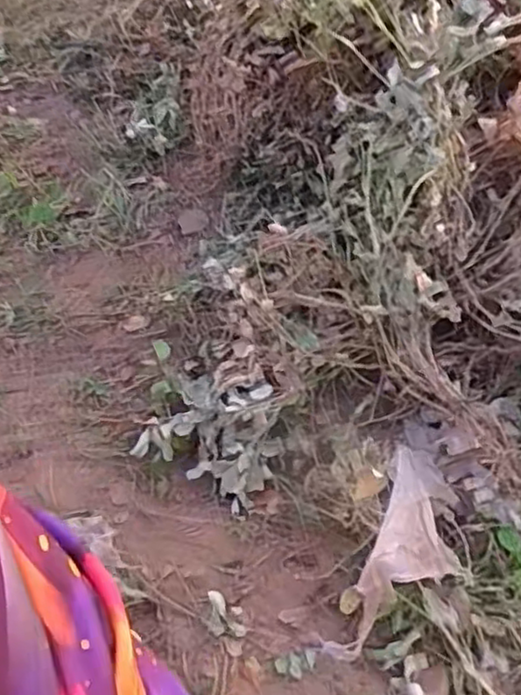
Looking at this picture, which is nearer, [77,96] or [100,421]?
[100,421]

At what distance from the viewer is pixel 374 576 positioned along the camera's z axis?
712 millimetres

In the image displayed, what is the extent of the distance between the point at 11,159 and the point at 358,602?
45.44 inches

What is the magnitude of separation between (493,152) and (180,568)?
671mm

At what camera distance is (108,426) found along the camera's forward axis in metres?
0.98

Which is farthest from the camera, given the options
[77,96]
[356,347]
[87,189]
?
[77,96]

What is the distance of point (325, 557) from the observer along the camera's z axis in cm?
82.7

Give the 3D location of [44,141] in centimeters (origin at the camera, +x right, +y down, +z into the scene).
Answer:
(-46.4, -44.2, 142.3)

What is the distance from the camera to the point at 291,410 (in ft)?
2.92

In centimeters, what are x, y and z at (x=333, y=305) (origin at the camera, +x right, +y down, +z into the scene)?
(10.0, -5.8, 92.2)

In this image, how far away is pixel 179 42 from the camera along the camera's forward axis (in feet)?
4.70

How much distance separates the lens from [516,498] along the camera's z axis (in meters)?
0.78

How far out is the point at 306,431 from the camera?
0.90 meters

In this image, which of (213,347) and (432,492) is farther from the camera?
(213,347)

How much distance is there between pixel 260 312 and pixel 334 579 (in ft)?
1.15

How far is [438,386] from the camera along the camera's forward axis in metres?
0.84

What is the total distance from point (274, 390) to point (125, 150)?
71.6 centimetres

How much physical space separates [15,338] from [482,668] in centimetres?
83.8

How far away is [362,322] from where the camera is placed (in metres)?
0.91

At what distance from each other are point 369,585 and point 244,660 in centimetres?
17.2

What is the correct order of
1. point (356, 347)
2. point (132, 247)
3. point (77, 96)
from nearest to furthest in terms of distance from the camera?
point (356, 347)
point (132, 247)
point (77, 96)

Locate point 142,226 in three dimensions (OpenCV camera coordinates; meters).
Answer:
(-0.218, -0.223, 1.231)

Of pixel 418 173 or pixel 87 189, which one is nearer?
pixel 418 173
